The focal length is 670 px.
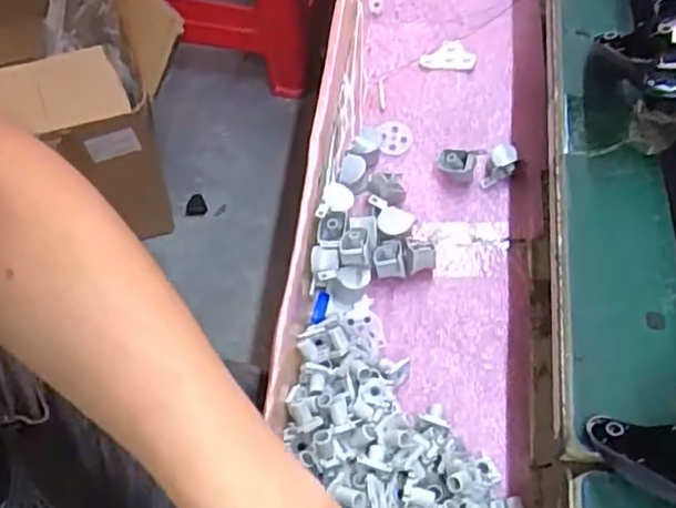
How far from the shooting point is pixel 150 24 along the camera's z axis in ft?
2.94

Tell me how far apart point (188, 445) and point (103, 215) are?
0.12 metres

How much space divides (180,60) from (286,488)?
1.21m

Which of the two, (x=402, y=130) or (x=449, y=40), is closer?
(x=402, y=130)

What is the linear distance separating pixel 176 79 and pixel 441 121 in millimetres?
978

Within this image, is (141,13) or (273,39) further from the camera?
(273,39)

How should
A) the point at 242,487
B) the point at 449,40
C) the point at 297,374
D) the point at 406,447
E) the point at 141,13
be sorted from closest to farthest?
the point at 242,487 < the point at 406,447 < the point at 297,374 < the point at 449,40 < the point at 141,13

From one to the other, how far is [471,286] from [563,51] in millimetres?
163

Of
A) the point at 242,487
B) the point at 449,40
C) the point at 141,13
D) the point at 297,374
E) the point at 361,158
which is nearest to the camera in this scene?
the point at 242,487

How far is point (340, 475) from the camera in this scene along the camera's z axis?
365mm

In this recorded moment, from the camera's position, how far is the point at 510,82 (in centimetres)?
53.8

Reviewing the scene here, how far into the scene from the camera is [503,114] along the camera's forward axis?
521 mm

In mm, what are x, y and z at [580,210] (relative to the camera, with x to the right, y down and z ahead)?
(136, -25, 376)

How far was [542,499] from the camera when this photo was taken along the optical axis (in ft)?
1.30

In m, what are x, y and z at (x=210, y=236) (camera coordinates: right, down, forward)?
(-0.236, -0.032, 1.236)

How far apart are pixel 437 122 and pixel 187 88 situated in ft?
3.19

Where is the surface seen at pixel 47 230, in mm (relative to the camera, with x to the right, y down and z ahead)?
(-135, -11, 311)

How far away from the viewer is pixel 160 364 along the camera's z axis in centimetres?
28.3

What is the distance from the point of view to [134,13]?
2.983 feet

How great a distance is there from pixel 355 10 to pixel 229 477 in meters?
0.41

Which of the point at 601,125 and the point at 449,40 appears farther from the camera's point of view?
the point at 449,40

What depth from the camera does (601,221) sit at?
37.3cm

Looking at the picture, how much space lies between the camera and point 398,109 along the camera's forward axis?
20.83 inches
